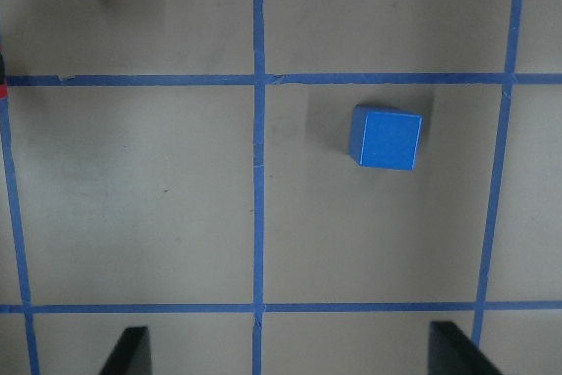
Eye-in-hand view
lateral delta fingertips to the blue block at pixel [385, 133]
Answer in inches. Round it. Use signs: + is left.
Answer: -4
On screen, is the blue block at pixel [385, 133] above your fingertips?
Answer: yes
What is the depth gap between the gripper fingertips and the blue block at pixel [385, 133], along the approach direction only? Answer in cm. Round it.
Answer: 25
